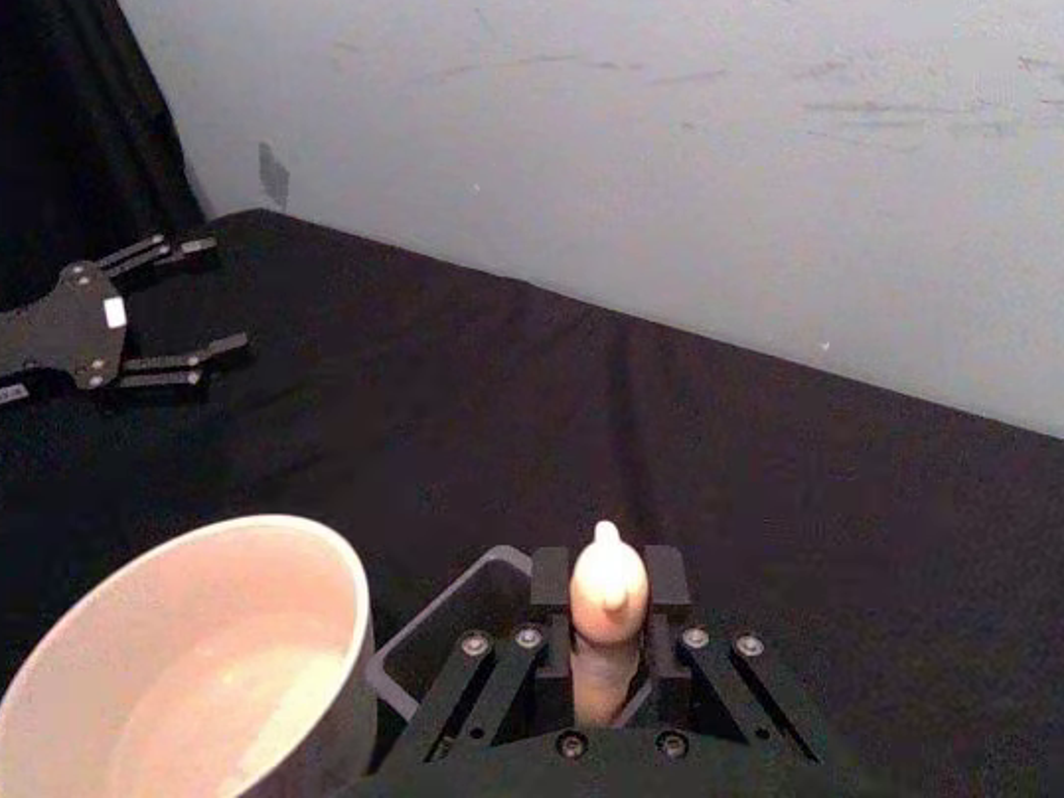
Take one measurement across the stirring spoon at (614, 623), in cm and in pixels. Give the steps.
True size ≈ 1.3 cm
Edges: (571, 623), (642, 623)
Size in the image = 642 - 571 = 71 px
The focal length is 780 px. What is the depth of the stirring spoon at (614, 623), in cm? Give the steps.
Depth = focal length × true size / size in the image = 780 × 1.3 / 71 = 14.3 cm
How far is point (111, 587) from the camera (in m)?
0.311
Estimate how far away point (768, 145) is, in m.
0.422
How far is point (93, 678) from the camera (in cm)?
30.1
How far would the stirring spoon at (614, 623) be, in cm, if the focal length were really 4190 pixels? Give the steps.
Depth = focal length × true size / size in the image = 4190 × 1.3 / 71 = 76.7 cm
